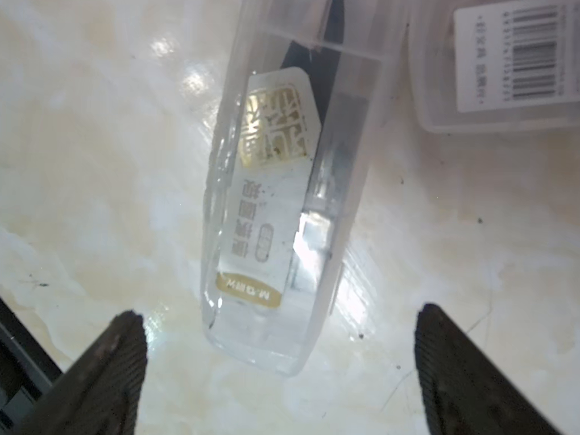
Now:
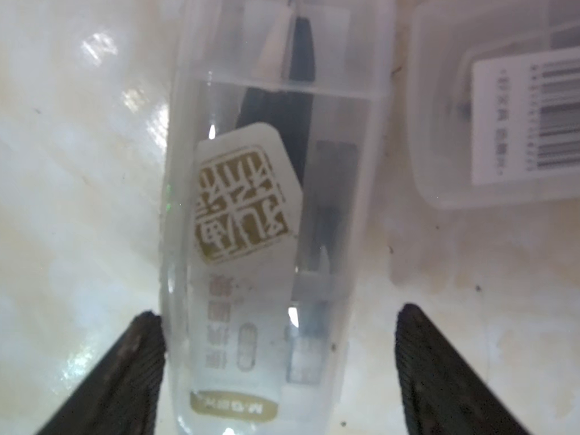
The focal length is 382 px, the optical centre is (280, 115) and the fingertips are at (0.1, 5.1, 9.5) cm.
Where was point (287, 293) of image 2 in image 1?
[300, 203]
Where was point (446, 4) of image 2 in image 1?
out of view
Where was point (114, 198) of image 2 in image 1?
[183, 125]
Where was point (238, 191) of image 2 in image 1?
[273, 117]
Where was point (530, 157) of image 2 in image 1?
[506, 89]
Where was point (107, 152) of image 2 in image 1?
[181, 88]
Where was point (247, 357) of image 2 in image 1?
[263, 251]
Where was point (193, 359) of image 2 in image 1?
[222, 246]
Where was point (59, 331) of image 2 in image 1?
[139, 232]
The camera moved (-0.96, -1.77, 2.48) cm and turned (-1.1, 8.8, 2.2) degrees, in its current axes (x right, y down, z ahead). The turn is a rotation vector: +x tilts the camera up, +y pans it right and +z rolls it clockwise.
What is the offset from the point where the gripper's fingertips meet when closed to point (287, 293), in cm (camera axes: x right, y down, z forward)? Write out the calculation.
Same point in image 1: (300, 203)
Lens distortion: small
Corrected for the turn = (300, 203) rotated by (1.1, -8.8, -2.2) degrees = (244, 196)
Parallax in y = 196 - 293 = -97 px
Pixels from centre = 196 - 115 = 81 px
Depth = (focal length * move down - pixels from centre * move ahead) / parallax = (382 * (-1.77) - 81 * 2.48) / (-97) = (-676.14 - 200.88) / (-97) = -877.02 / (-97) = 9.0 cm
Right of the camera: about 0.2 cm
Down from the camera: about 3.9 cm
From the fingertips = (right, down, depth) - fingertips = (0.2, 3.9, 9.0) - (0.1, 5.1, 9.5) = (0.1, -1.2, -0.5) cm
Between the fingers? maybe
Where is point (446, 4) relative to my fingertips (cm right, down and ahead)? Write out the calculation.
Same point in image 1: out of view, so can't triangulate
Depth by eye: about 8.6 cm
Right of the camera: about 3.8 cm
Down from the camera: about -2.3 cm
From the fingertips = (right, down, depth) - fingertips = (3.8, -2.3, 8.6) - (0.1, 5.1, 9.5) = (3.7, -7.4, -0.9) cm
Between the fingers? no
